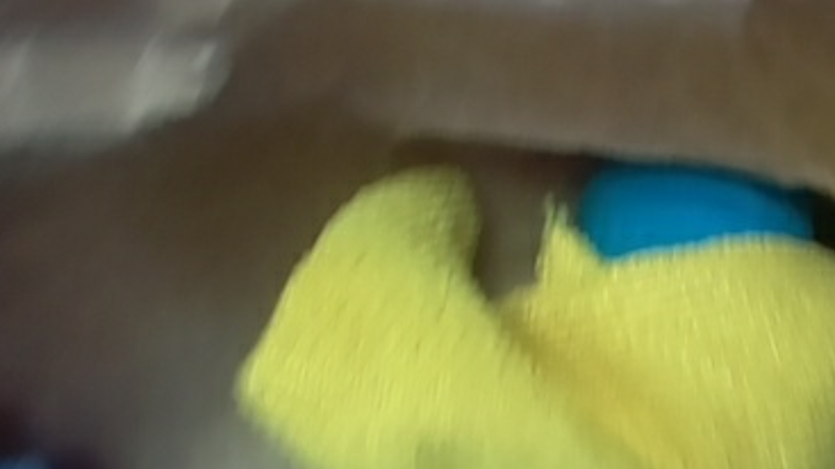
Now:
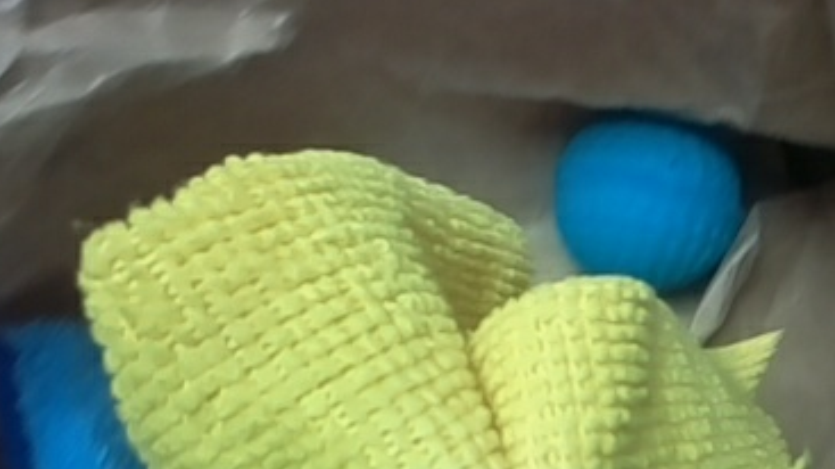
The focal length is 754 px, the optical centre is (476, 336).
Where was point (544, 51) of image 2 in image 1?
[575, 89]
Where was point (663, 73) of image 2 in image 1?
[737, 123]
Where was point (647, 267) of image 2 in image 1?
hidden
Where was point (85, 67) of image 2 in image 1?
out of view
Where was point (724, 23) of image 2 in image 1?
out of view
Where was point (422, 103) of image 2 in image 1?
[398, 146]
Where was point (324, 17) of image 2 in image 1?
[271, 47]
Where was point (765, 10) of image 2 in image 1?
out of view
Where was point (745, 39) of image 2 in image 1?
out of view
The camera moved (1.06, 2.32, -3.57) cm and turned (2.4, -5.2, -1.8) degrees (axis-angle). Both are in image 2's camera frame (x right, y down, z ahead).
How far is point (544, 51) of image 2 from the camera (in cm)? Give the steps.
Match in image 1: (575, 89)
Lens distortion: small
With the camera's turn undone = (575, 89) rotated by (-2.4, 5.2, 1.8) degrees = (651, 124)
Shift in x = 651 − 544 = 107 px
Pixels from centre = 651 − 476 = 175 px
Depth = (focal length × move right − pixels from centre × move ahead) ÷ shift = (754 × 1.06 − 175 × (-3.57)) ÷ 107 = (799.24 − (-624.75)) ÷ 107 = 1423.99 ÷ 107 = 13.3 cm
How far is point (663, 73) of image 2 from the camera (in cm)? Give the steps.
Match in image 1: (737, 123)
Lens distortion: small
With the camera's turn undone = (737, 123) rotated by (-2.4, 5.2, 1.8) degrees = (819, 159)
Shift in x = 819 − 663 = 156 px
Pixels from centre = 819 − 476 = 343 px
Depth = (focal length × move right − pixels from centre × move ahead) ÷ shift = (754 × 1.06 − 343 × (-3.57)) ÷ 156 = (799.24 − (-1224.51)) ÷ 156 = 2023.75 ÷ 156 = 13.0 cm
